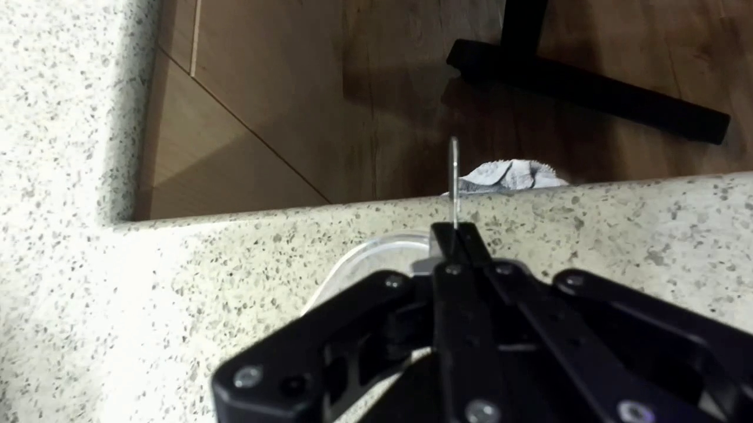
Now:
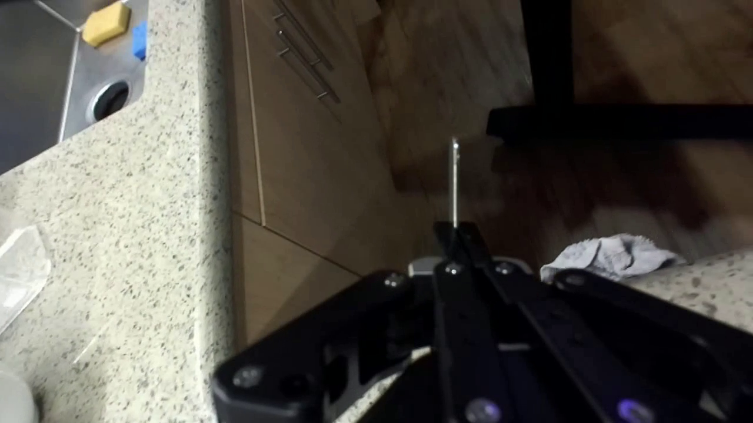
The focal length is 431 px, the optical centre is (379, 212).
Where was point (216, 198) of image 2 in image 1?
[140, 23]
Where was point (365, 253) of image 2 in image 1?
[296, 144]
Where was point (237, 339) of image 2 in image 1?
[141, 175]
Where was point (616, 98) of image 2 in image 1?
[574, 62]
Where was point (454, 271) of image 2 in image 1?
on the gripper
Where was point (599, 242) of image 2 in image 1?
[510, 163]
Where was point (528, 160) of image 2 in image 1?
[478, 100]
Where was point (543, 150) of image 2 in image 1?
[495, 94]
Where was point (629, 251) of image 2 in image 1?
[533, 175]
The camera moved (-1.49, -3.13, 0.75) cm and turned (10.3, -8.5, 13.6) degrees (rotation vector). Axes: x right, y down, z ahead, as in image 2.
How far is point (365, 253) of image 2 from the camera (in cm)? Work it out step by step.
Match in image 1: (296, 144)
Lens distortion: small
With the camera's turn undone = (296, 144) rotated by (-10.3, 8.5, -13.6) degrees = (357, 235)
Disparity in y = 235 - 253 = -18 px
Pixels from centre = 235 - 212 = 23 px
Depth = (focal length * move down - pixels from centre * move ahead) / disparity = (431 * (-3.13) - 23 * 0.75) / (-18) = (-1349.03 - 17.25) / (-18) = -1366.28 / (-18) = 75.9 cm
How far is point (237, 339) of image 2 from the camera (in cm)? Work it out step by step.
Match in image 1: (141, 175)
Lens distortion: small
With the camera's turn undone = (141, 175) rotated by (-10.3, 8.5, -13.6) degrees = (223, 299)
Disparity in y = 299 - 339 = -40 px
Pixels from centre = 299 - 212 = 87 px
Depth = (focal length * move down - pixels from centre * move ahead) / disparity = (431 * (-3.13) - 87 * 0.75) / (-40) = (-1349.03 - 65.25) / (-40) = -1414.28 / (-40) = 35.4 cm
